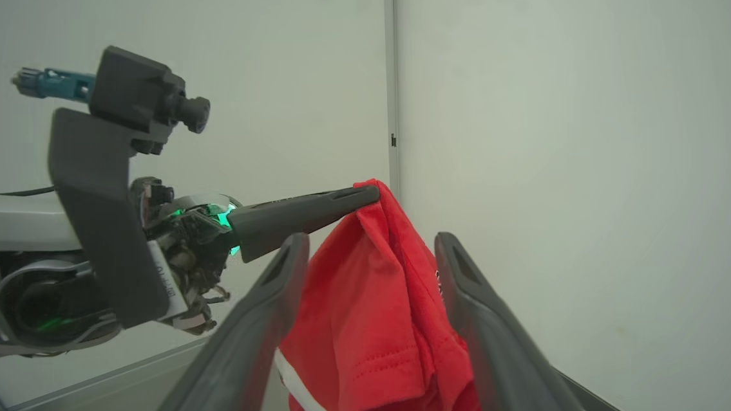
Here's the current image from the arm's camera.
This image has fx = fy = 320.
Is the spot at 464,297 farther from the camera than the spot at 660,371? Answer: no
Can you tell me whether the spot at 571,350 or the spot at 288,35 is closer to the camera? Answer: Closer: the spot at 571,350
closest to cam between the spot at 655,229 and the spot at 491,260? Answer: It looks like the spot at 655,229 is nearer.
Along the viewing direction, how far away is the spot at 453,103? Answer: I'd say 0.744 m.
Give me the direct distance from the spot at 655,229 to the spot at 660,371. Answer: Estimated: 0.240 m.
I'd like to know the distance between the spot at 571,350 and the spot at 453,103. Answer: They're about 0.586 m apart.
